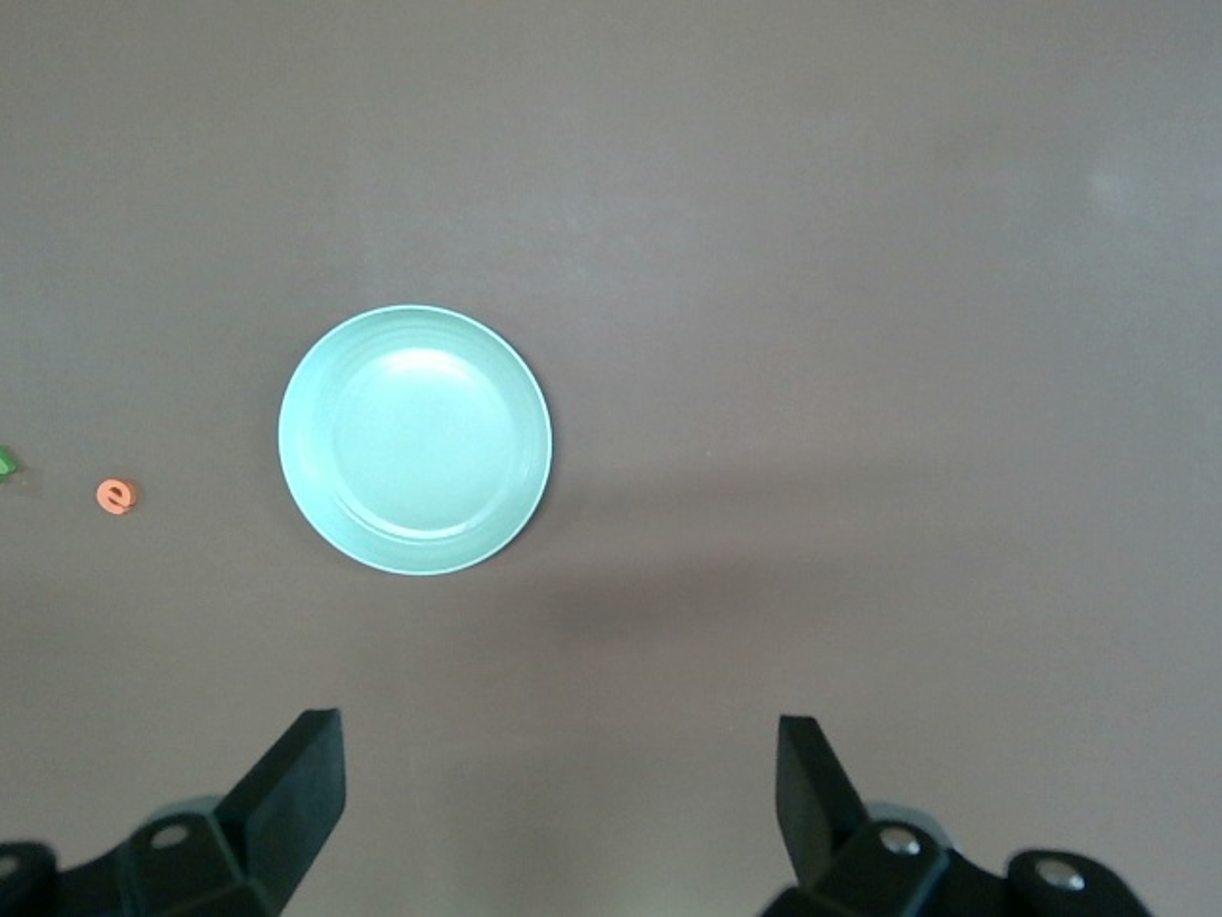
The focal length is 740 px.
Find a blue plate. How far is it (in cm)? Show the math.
Pixel: (413, 415)
Opposite edges: (279, 440), (550, 440)
Apparent size = 550 − 279 = 271 px
Actual size ≈ 19.9 cm
Distance = focal length × actual size / apparent size = 740 × 19.9 / 271 = 54.3 cm
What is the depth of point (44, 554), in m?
0.572
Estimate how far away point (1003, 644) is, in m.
0.590
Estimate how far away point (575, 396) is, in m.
0.560
